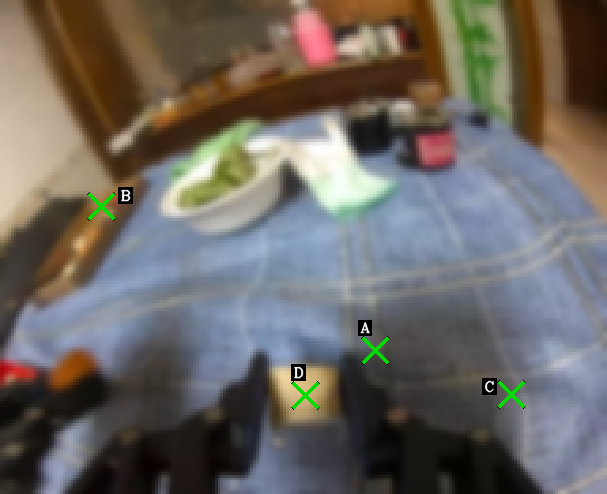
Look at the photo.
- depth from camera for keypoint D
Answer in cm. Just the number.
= 9.6
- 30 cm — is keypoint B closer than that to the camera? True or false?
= false
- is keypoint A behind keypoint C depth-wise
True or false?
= true
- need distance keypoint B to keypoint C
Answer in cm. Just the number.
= 78.1
